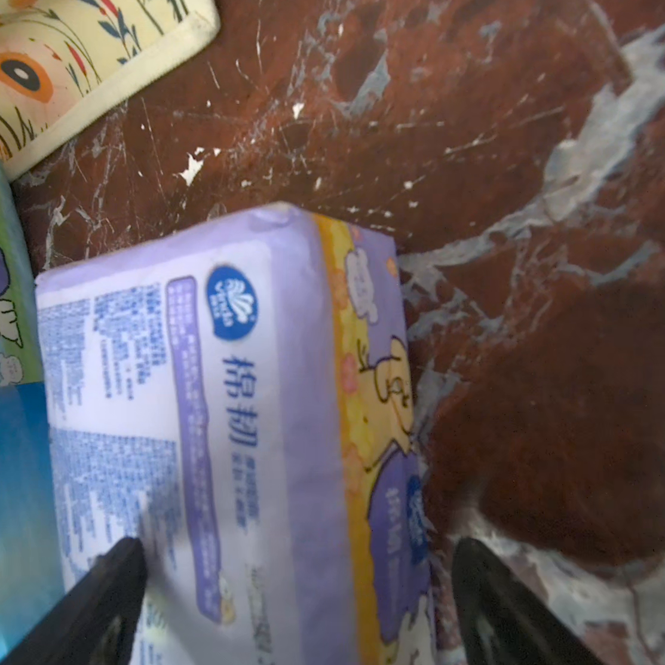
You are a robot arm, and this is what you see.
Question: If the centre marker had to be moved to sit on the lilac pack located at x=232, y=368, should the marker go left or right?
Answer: Left.

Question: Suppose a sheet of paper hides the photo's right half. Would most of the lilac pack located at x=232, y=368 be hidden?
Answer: No.

